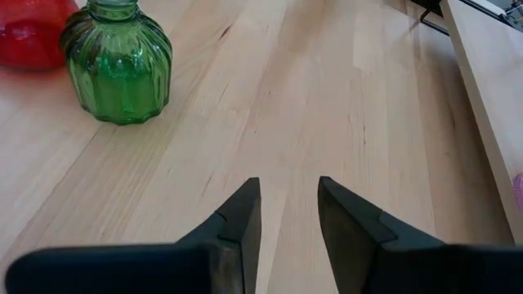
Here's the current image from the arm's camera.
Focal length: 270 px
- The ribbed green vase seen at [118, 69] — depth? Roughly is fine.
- 0.16 m
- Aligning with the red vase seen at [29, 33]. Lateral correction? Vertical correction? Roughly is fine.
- left by 0.16 m / up by 0.06 m
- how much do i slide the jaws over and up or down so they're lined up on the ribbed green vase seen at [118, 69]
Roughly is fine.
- left by 0.09 m / up by 0.04 m
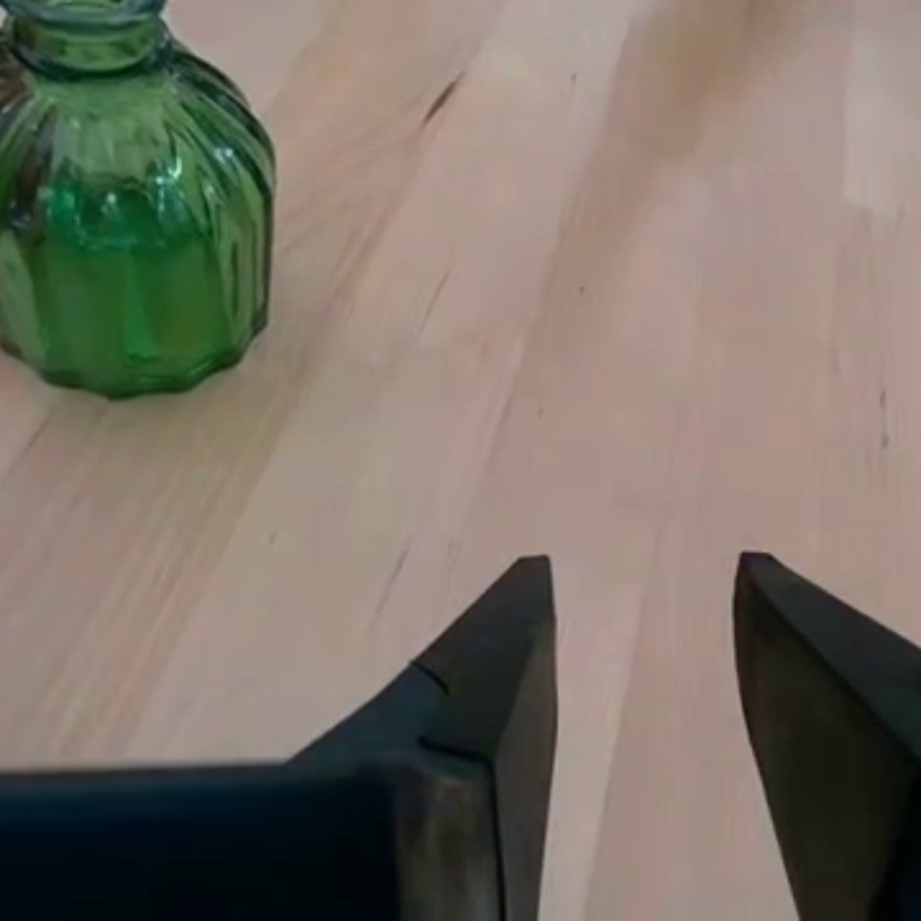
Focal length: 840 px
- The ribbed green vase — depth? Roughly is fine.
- 0.16 m
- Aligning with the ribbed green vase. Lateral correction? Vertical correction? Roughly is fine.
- left by 0.10 m / up by 0.04 m
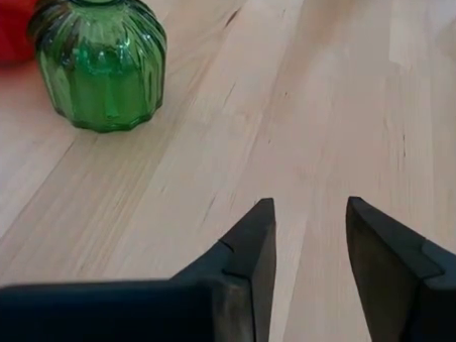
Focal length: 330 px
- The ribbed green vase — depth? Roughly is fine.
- 0.16 m
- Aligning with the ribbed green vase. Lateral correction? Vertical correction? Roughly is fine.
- left by 0.09 m / up by 0.04 m
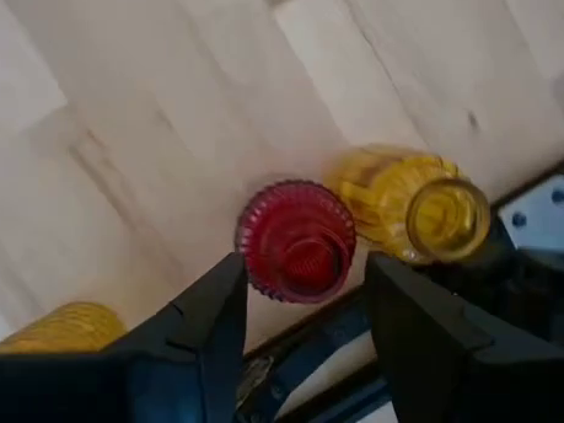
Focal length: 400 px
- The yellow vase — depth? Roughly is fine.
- 0.17 m
